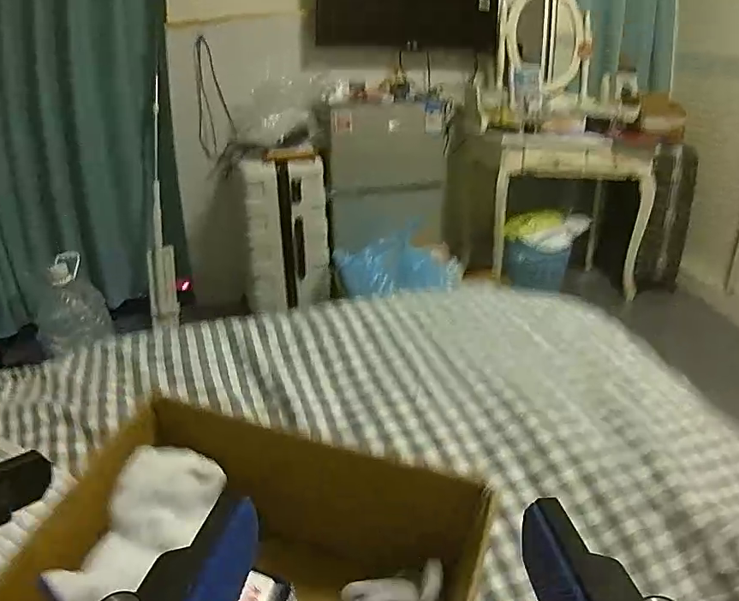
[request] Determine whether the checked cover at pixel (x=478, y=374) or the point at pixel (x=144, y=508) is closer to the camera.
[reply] the point at pixel (x=144, y=508)
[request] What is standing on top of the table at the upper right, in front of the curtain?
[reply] An oval mirror
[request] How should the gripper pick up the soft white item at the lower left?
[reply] Pinch a raised fold of it gently and lift it straight up so it clears the sides around it.
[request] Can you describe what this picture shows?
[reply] A robot gripper is over an open cardboard box on a checked bed, in a bedroom with a small fridge, a suitcase, a dressing table and teal curtains.
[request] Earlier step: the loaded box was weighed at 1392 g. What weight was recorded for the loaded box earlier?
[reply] The loaded box was recorded at 1392 g.
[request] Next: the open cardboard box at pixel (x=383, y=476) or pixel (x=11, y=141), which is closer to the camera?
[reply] the open cardboard box at pixel (x=383, y=476)
